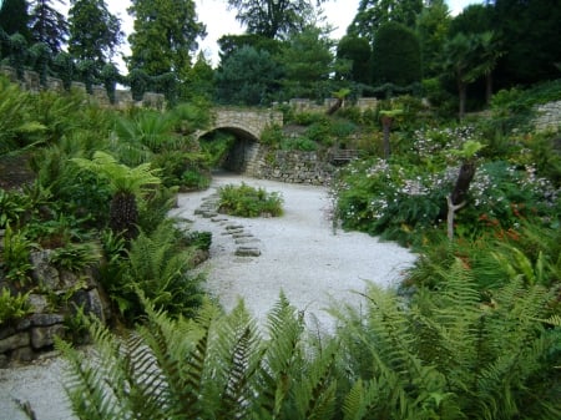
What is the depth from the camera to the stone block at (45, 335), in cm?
346.7
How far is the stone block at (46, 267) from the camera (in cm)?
375.6
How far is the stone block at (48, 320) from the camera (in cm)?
347.7
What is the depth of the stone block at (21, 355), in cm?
335.7
